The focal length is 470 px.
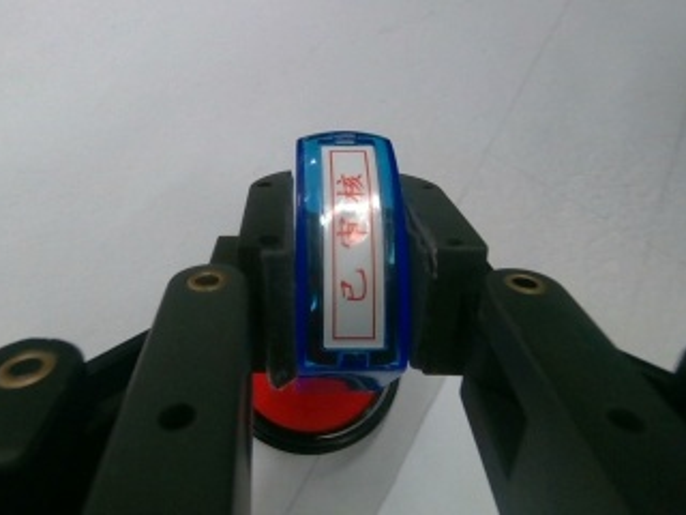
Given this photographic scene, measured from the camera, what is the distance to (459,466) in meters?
0.174

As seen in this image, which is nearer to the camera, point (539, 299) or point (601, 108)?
point (539, 299)

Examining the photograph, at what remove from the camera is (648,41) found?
1.051 feet

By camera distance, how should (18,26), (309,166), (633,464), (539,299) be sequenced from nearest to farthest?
(633,464) → (539,299) → (309,166) → (18,26)

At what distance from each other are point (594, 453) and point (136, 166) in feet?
0.659

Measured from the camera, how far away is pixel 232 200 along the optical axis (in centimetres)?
20.3

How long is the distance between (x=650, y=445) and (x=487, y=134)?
0.731ft

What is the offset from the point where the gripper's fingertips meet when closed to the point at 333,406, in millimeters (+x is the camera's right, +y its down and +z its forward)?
(0, 56, 54)

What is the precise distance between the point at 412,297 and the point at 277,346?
0.096 feet

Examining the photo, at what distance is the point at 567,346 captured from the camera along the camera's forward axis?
0.067 m

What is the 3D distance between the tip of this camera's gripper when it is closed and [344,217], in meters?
0.010

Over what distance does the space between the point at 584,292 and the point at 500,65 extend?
5.67 inches

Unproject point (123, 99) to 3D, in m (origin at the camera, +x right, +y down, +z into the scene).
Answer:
(-0.105, -0.076, 0.215)

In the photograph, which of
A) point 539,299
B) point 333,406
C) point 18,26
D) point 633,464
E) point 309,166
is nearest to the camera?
point 633,464

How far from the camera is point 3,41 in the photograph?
21.6 cm

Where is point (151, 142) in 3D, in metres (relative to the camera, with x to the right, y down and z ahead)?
(-0.088, -0.053, 0.208)

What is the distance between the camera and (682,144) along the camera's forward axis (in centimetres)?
28.1

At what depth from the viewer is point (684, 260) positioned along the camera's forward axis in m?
0.242

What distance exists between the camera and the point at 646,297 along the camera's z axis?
8.93 inches

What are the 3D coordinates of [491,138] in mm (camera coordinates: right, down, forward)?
(78, -63, 253)

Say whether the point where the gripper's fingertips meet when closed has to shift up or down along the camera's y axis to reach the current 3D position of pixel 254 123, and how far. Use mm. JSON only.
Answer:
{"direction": "up", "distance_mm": 61}

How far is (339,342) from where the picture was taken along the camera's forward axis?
9.7 centimetres

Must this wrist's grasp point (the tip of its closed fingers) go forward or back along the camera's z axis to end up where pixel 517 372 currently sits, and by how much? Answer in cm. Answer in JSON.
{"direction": "back", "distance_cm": 3.9}

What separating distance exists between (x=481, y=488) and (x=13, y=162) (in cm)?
22.9

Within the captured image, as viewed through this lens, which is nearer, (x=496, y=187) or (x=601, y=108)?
(x=496, y=187)

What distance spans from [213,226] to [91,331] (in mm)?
63

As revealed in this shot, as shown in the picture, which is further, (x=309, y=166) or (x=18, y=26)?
(x=18, y=26)
